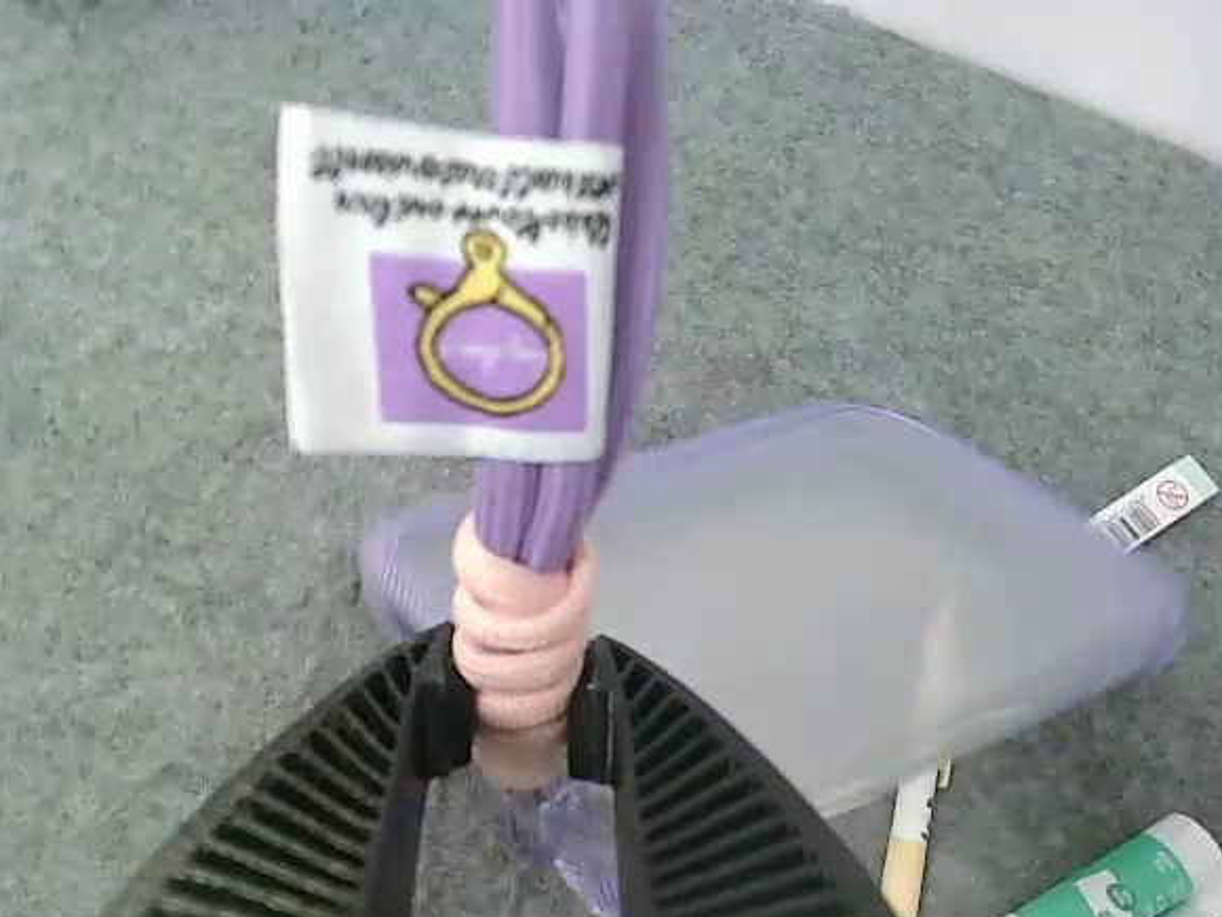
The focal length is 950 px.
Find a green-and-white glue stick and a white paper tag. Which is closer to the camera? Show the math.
Green-and-white glue stick: at (1094, 913), depth ~ 26.9 cm
White paper tag: at (451, 285), depth ~ 8.4 cm
Comparison: 8.4 < 26.9
Closer to the camera: white paper tag
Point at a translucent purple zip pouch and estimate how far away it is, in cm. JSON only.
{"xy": [841, 593], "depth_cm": 30.3}
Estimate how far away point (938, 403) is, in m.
0.348
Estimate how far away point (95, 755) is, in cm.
31.3
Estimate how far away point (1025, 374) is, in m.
0.351
